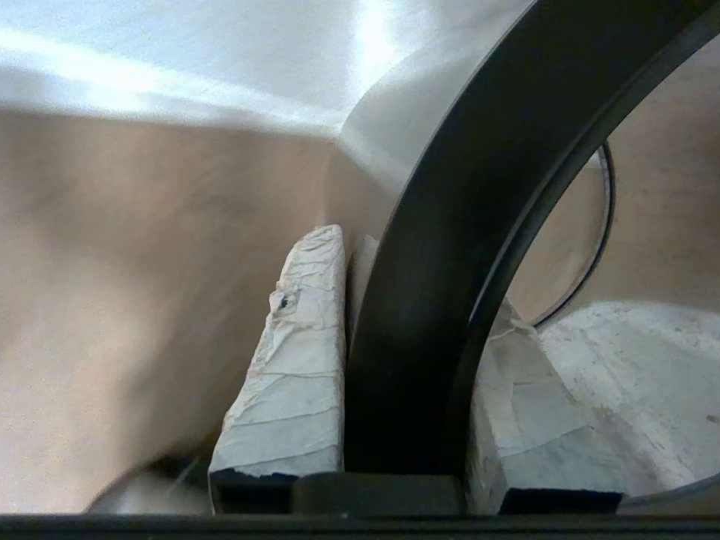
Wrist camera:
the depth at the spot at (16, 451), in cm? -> 103.8 centimeters
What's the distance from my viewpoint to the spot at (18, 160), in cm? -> 88.8 centimeters
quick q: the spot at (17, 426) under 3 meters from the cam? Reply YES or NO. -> YES
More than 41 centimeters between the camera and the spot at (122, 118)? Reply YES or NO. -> YES
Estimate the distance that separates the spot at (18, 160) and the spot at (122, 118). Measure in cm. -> 26.3 centimeters
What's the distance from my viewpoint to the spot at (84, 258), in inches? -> 34.6 inches
